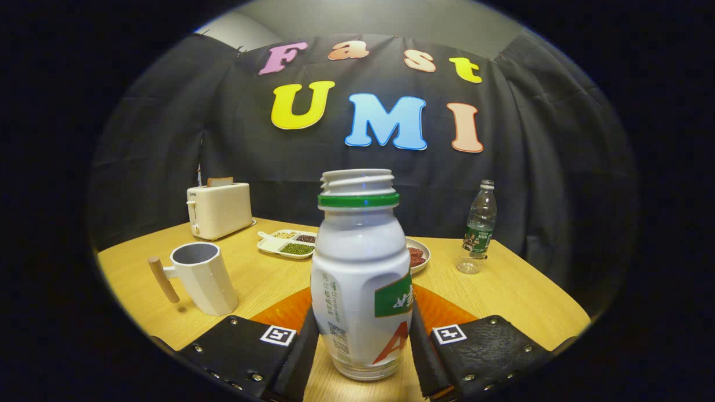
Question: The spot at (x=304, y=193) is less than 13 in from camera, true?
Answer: no

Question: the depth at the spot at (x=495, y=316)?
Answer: about 2.3 in

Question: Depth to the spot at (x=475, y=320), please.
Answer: about 2.5 in

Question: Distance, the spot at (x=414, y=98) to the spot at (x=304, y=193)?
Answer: about 26.7 in

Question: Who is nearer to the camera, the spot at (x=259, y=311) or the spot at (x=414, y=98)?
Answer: the spot at (x=259, y=311)

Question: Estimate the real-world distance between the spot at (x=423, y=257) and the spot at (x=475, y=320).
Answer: about 12.9 in

